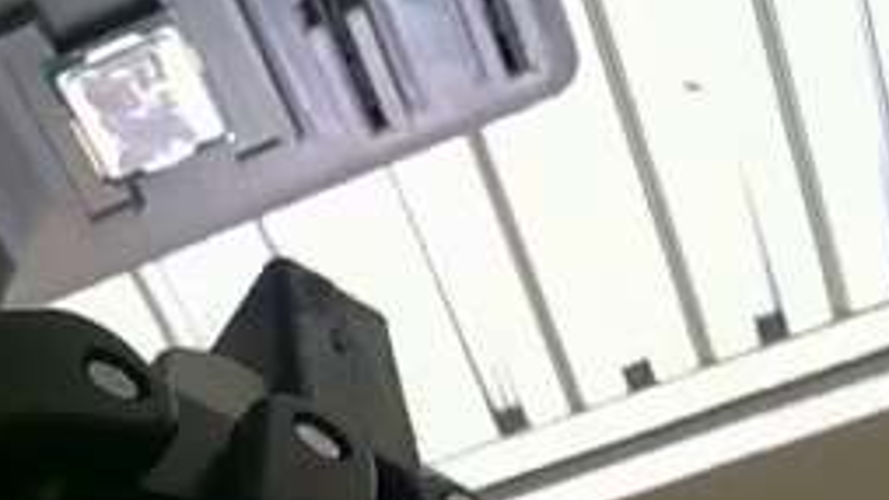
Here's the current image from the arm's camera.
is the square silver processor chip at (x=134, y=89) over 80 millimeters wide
no
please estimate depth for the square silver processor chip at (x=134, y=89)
345 millimeters
